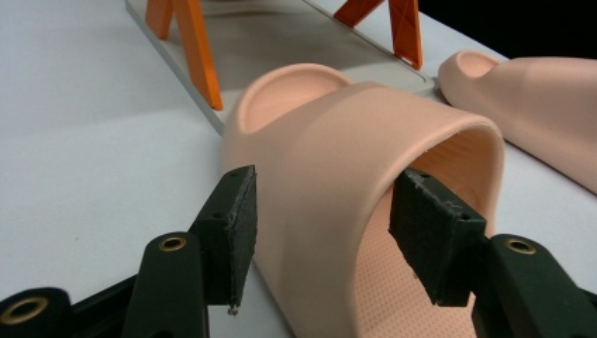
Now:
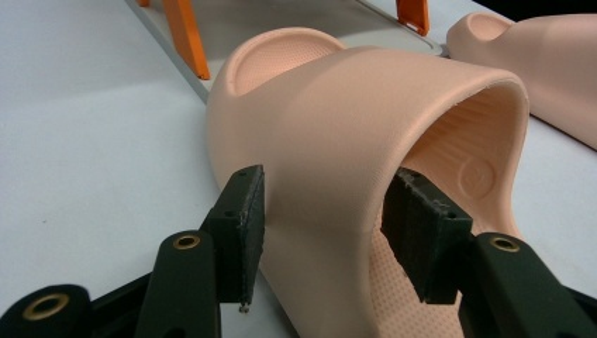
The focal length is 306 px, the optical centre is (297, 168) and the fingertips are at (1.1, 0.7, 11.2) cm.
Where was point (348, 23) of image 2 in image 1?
[349, 55]
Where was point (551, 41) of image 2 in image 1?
[532, 81]
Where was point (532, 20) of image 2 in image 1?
[516, 60]
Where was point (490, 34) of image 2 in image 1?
[478, 71]
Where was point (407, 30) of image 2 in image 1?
[402, 64]
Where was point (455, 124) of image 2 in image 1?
[437, 160]
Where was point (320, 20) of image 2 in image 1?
[324, 53]
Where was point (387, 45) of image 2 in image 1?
[384, 80]
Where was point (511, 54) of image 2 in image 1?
[497, 91]
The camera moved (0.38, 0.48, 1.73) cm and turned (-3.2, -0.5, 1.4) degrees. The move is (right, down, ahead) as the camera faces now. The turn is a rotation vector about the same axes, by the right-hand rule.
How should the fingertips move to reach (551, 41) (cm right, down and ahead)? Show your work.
In image 1: (532, 81)
Lens distortion: small
Corrected for the turn = (532, 81) rotated by (3.2, 0.5, -1.4) degrees = (538, 56)
Parallax in y = 56 - 41 = 15 px
Pixels from centre = 56 - 168 = -112 px
Depth = (focal length * move down - pixels from centre * move ahead) / parallax = (306 * 0.48 - (-112) * 1.73) / 15 = (146.88 - (-193.76)) / 15 = 340.64 / 15 = 22.7 cm
Right of the camera ~ 19.1 cm
Down from the camera ~ -9.5 cm
Offset = (right, down, depth) - fingertips = (19.1, -9.5, 22.7) - (1.1, 0.7, 11.2) = (18.0, -10.2, 11.5) cm
Would closing now pinch that exact spot? no
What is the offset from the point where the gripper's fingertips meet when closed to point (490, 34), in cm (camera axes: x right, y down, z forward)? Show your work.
In image 1: (478, 71)
Lens distortion: small
Corrected for the turn = (478, 71) rotated by (3.2, 0.5, -1.4) degrees = (483, 47)
Parallax in y = 47 - 34 = 13 px
Pixels from centre = 47 - 168 = -121 px
Depth = (focal length * move down - pixels from centre * move ahead) / parallax = (306 * 0.48 - (-121) * 1.73) / 13 = (146.88 - (-209.33)) / 13 = 356.21 / 13 = 27.4 cm
Right of the camera ~ 17.6 cm
Down from the camera ~ -12.1 cm
Offset = (right, down, depth) - fingertips = (17.6, -12.1, 27.4) - (1.1, 0.7, 11.2) = (16.5, -12.8, 16.2) cm
Would closing now pinch that exact spot? no
